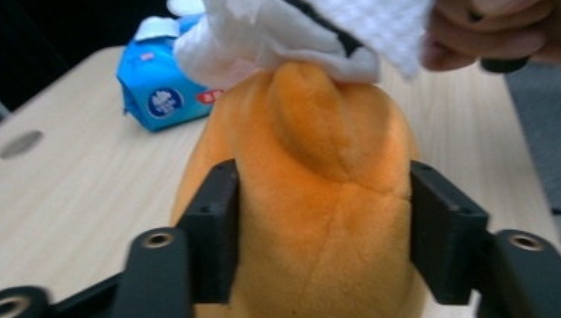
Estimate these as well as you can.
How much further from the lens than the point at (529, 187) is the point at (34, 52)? approximately 116.8 cm
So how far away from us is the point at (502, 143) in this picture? approximately 23.0 cm
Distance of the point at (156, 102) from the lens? approximately 31.5 cm
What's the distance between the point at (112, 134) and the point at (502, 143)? approximately 37.4 cm
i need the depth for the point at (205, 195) approximately 7.6 cm
